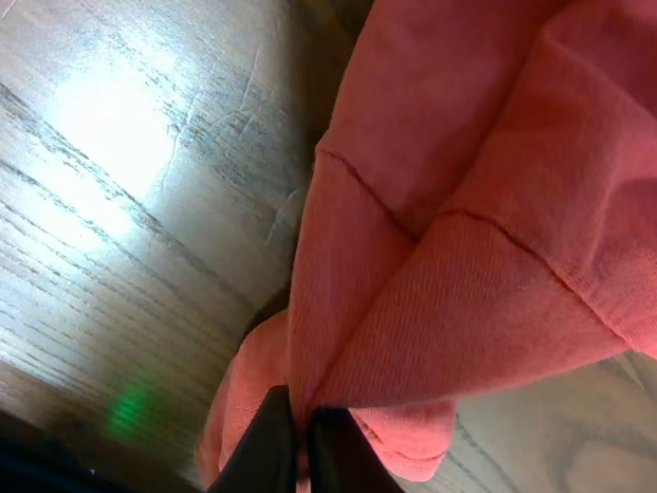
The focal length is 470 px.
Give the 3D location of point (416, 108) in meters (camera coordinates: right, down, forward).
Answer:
(0.023, -0.037, 0.126)

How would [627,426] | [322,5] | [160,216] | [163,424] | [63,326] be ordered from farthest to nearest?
[627,426]
[163,424]
[63,326]
[160,216]
[322,5]

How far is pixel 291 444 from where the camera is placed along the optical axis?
72 millimetres

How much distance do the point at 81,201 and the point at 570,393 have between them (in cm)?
20.8

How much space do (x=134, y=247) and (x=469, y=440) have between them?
0.172 m

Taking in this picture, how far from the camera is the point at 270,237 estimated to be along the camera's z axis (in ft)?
0.494

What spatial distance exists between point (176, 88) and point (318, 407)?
0.295ft

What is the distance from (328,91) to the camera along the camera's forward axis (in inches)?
5.00

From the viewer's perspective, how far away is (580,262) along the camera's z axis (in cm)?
13.3

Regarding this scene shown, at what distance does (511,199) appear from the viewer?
12.7 cm

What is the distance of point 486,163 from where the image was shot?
130 mm

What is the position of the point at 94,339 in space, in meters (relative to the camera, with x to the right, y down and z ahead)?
(-0.087, 0.035, 0.167)

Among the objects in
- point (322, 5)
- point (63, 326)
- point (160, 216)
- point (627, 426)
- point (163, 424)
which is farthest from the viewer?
point (627, 426)

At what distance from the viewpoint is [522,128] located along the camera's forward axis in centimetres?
12.7

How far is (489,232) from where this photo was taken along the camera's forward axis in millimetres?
126

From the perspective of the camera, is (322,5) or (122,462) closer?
(322,5)

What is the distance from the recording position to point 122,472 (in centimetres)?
21.2

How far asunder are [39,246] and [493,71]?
0.477 ft

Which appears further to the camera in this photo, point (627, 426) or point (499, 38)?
point (627, 426)

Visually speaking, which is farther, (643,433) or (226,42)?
(643,433)

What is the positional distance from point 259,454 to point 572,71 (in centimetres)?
11.8

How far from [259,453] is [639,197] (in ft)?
0.424

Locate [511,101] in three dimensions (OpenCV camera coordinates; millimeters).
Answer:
(49, -39, 128)
